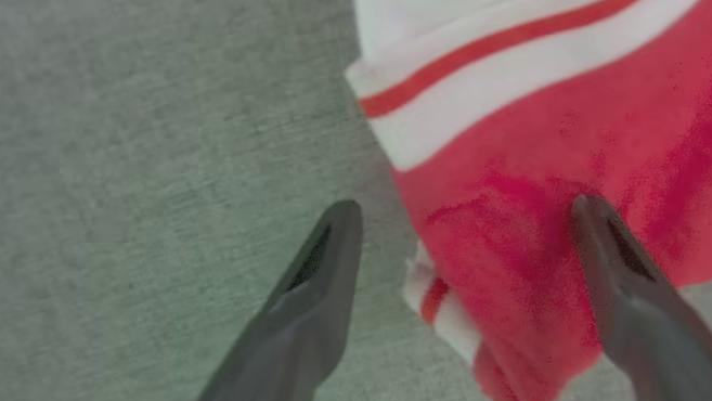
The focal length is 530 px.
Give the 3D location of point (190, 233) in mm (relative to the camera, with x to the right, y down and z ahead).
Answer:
(-34, 6, 126)

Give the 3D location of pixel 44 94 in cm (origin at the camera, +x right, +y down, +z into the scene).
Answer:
(-6.2, -2.2, 12.1)

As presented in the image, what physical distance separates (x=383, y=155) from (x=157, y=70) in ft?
0.16

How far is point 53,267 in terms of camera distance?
13.1 cm

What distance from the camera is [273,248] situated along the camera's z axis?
0.12m

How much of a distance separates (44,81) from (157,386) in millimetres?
69

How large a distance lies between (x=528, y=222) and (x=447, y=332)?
0.03m

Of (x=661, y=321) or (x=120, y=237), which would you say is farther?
(x=120, y=237)

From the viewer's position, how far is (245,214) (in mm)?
123

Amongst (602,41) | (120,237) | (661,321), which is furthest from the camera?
(120,237)

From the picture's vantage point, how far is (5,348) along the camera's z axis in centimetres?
13.7

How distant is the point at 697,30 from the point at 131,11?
0.377 ft

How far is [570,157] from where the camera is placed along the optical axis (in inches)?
3.99

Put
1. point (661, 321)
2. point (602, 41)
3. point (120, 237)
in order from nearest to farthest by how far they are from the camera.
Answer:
point (661, 321) → point (602, 41) → point (120, 237)

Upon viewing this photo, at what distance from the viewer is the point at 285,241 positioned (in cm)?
12.4

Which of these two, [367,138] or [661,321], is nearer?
[661,321]

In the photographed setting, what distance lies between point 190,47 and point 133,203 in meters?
0.04

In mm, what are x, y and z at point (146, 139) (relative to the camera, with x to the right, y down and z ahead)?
(-43, -13, 122)

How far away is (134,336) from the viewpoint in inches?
5.22

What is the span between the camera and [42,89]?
0.12 meters

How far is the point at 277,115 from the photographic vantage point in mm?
118

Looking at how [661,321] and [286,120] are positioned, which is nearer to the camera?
[661,321]
